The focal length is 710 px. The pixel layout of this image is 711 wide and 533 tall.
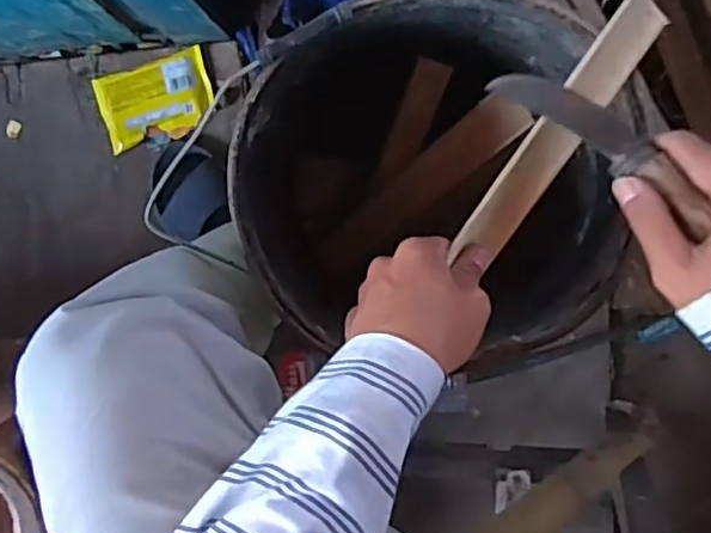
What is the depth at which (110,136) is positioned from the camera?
2.863 ft

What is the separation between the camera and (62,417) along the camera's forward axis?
1.266 ft

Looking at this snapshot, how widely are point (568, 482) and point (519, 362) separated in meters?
0.233

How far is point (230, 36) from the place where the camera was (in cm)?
85.1

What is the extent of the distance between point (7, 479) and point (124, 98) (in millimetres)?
588

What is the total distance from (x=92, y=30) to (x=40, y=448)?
538mm

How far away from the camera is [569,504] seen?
66.7 centimetres

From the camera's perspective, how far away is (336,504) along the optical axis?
357 mm

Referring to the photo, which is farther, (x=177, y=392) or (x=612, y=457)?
(x=612, y=457)

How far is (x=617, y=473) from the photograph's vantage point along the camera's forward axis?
73.3 centimetres

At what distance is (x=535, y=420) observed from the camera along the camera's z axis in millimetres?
900

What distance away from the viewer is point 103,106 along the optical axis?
86.9 centimetres

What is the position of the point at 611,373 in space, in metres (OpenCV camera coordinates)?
(0.306, 0.128, 0.885)

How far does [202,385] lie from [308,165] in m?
0.433

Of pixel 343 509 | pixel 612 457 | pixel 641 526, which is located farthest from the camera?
pixel 612 457

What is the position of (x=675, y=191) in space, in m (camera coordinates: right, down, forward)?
(0.177, -0.042, 0.408)

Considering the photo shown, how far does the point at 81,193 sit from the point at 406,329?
64.2 cm

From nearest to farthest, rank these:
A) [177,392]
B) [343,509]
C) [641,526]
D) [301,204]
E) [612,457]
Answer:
1. [343,509]
2. [177,392]
3. [641,526]
4. [612,457]
5. [301,204]

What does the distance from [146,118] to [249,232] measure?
0.421 meters

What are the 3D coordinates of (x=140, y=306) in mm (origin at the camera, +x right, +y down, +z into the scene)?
(-134, 25, 430)

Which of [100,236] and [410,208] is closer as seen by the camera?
[410,208]

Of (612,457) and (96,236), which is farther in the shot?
(96,236)

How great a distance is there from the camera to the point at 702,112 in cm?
75.0
